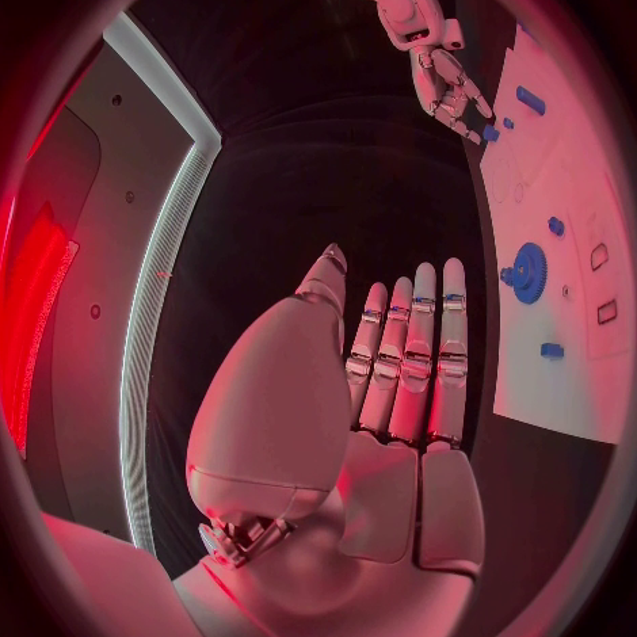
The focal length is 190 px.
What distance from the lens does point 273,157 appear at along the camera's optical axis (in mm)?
921

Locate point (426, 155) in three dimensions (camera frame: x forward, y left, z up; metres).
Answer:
(0.613, -0.471, 0.577)

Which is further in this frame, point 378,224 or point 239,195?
point 239,195

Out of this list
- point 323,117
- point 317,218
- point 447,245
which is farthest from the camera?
point 323,117

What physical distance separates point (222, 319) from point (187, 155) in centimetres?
126.2

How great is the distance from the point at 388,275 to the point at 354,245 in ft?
0.493

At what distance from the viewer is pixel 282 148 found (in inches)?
35.99

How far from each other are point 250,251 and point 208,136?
1235 millimetres

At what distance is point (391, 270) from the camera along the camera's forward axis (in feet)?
1.876

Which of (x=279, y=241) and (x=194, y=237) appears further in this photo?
(x=194, y=237)

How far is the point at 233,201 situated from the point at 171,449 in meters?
1.202

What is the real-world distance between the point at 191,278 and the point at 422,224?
116.9cm

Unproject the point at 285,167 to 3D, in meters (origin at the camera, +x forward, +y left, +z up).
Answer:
(0.858, 0.177, 0.645)

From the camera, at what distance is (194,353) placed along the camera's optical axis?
0.805 metres

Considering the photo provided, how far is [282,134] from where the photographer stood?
95.7cm

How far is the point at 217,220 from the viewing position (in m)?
0.962

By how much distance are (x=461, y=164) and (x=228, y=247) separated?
1.149 meters

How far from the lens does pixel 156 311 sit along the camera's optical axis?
0.969 m

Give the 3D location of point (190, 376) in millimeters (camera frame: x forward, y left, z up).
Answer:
(786, 644, -230)

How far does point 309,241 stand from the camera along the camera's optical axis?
70.0 cm

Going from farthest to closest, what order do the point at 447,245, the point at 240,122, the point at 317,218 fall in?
the point at 240,122
the point at 317,218
the point at 447,245

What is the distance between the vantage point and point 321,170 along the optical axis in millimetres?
768
